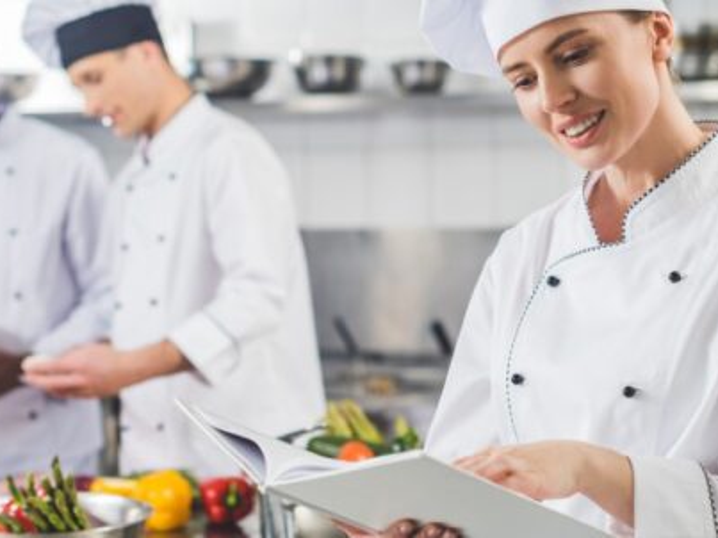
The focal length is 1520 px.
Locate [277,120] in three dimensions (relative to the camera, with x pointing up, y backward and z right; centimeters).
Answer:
(53, -539, -29)

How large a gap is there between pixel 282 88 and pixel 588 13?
142 inches

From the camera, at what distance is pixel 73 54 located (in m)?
3.41

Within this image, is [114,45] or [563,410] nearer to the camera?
[563,410]

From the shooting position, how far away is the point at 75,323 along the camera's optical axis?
3.81m

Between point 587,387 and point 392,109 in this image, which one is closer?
point 587,387

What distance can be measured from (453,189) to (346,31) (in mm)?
663

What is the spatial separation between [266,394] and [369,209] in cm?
191

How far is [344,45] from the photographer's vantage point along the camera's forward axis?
5270 mm

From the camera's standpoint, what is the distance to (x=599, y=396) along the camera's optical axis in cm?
188

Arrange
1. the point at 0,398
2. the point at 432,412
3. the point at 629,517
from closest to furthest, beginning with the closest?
the point at 629,517, the point at 0,398, the point at 432,412

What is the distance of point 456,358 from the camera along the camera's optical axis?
2.13 m

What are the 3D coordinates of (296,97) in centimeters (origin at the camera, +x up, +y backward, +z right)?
(58, -511, -21)

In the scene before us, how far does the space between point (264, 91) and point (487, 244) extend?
0.94 metres

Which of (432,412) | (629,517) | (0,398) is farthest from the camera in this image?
(432,412)

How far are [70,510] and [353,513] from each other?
815 millimetres

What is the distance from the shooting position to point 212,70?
16.3 ft

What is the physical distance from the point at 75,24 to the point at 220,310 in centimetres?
73

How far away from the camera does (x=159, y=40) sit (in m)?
3.45

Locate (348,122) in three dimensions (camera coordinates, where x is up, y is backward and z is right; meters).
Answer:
(0.51, -5.31, -0.04)

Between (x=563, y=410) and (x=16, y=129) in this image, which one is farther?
(x=16, y=129)

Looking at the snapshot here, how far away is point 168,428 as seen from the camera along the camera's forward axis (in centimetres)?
352

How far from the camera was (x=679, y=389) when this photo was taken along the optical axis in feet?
5.95
